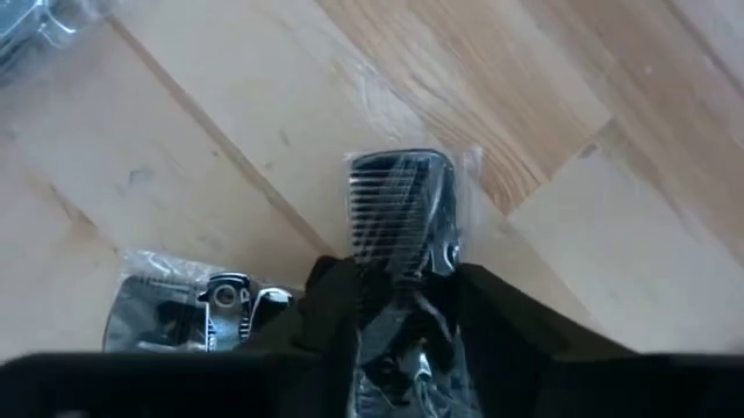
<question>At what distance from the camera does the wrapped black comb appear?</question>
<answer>3.6 in</answer>
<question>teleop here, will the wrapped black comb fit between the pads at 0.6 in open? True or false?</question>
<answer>false</answer>
